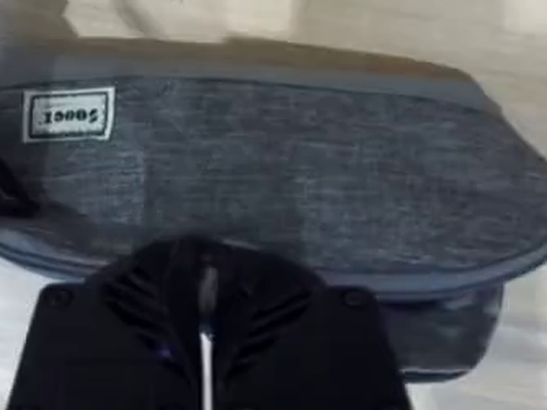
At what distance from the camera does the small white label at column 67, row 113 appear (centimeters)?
approx. 23.0 centimeters
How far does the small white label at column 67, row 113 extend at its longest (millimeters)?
approx. 36 millimeters
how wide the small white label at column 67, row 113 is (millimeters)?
approx. 20 millimeters
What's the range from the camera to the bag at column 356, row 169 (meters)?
approx. 0.207 meters
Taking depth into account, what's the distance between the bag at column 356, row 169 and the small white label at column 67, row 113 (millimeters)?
approx. 110 millimeters
